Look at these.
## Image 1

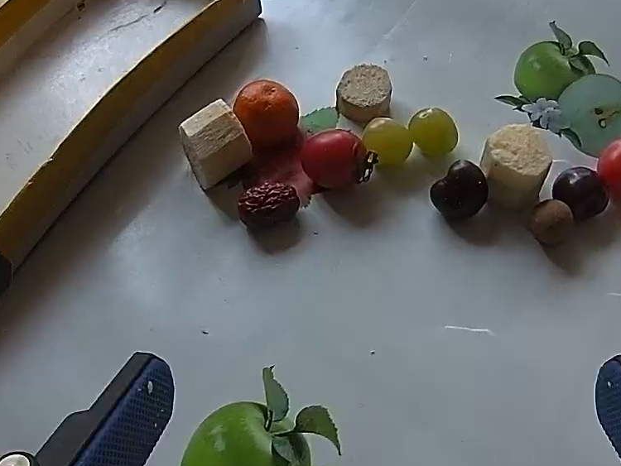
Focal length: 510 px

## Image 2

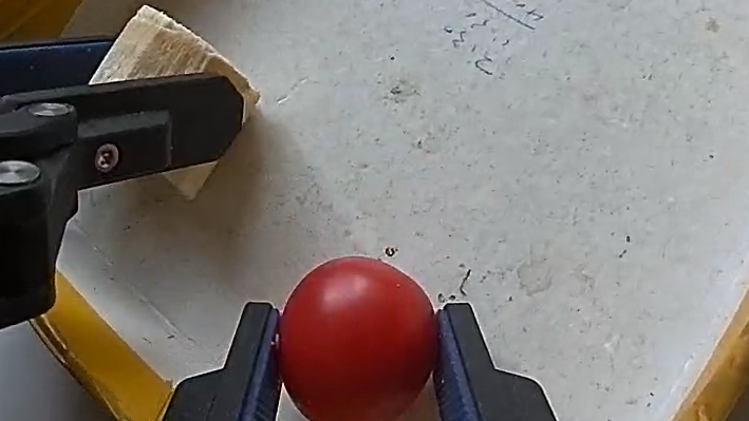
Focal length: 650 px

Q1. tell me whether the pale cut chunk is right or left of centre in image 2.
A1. left

